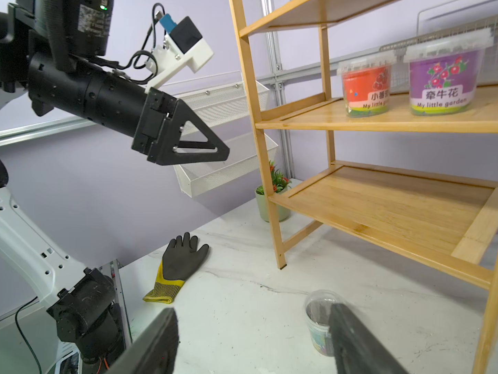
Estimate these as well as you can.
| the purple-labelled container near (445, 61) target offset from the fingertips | Right by 18.2 centimetres, then up by 8.7 centimetres, then forward by 18.5 centimetres. |
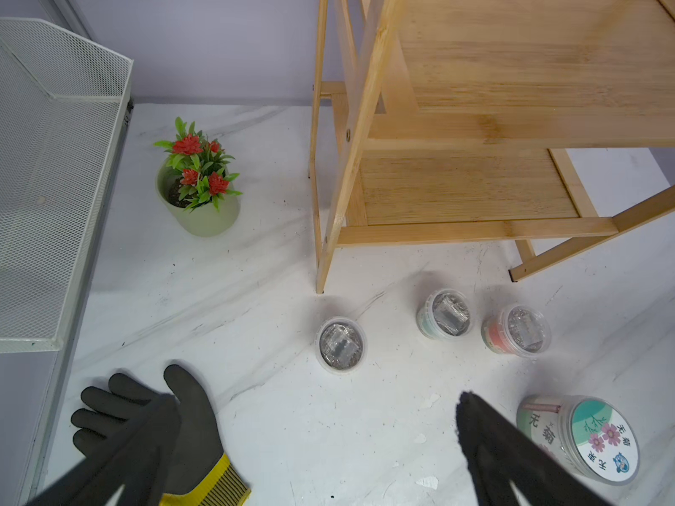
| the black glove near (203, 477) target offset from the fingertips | Left by 14.5 centimetres, then down by 30.3 centimetres, then forward by 13.1 centimetres. |
